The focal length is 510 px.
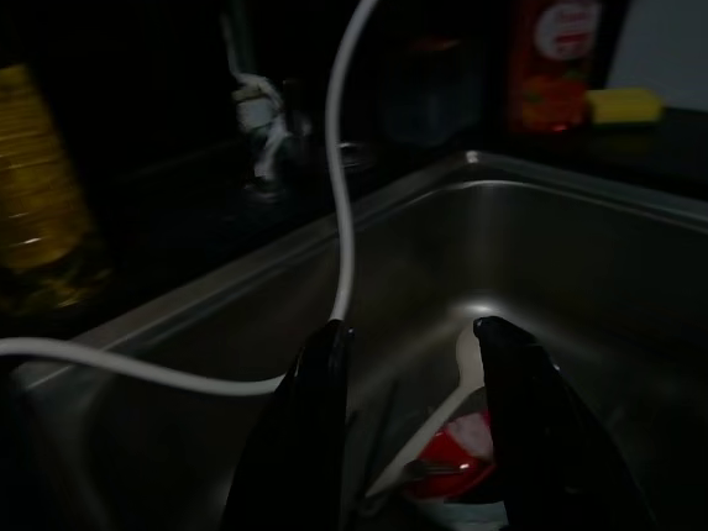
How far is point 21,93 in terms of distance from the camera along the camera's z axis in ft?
1.04

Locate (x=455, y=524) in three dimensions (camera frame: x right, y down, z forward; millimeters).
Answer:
(81, 207, 391)

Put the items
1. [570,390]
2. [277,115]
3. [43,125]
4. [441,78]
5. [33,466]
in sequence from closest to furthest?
[570,390], [33,466], [43,125], [277,115], [441,78]

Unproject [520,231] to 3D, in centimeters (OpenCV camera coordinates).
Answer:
(19.3, -3.9, 56.9)

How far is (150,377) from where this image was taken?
351 mm

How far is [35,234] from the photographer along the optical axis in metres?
0.35

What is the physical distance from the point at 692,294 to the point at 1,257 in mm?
588

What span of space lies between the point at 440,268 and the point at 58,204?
39.8cm

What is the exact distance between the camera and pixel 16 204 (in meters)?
0.34

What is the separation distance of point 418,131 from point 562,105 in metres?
0.17

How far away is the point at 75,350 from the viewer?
13.12 inches

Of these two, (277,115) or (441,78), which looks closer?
(277,115)

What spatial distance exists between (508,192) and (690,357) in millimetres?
252

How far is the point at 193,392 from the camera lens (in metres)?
0.37

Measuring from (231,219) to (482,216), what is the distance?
28.9 centimetres

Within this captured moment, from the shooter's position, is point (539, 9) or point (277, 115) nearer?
point (277, 115)

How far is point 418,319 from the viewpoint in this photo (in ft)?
1.97

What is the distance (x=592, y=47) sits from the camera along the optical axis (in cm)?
54.4

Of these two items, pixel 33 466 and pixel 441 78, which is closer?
pixel 33 466

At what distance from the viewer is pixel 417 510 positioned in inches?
16.84

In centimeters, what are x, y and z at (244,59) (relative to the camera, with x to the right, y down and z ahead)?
(-9.1, -17.1, 41.3)

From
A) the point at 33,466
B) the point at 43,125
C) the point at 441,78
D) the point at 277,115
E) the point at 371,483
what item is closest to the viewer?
the point at 33,466

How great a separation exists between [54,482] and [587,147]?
1.838 ft
